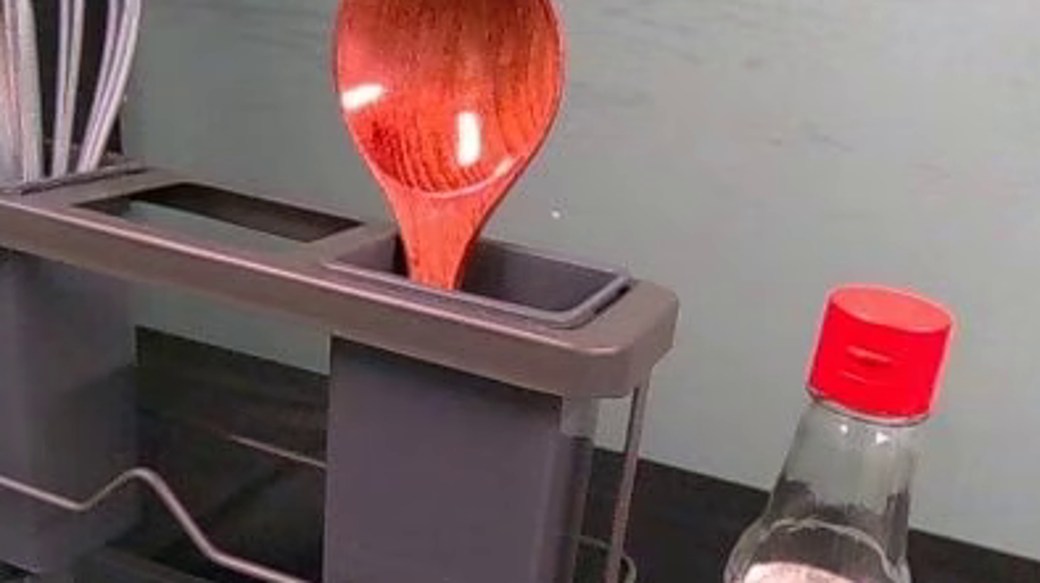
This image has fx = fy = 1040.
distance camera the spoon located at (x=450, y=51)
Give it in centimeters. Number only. 26.2
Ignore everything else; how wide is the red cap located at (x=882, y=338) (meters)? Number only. 0.028
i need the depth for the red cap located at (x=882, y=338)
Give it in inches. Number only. 9.0
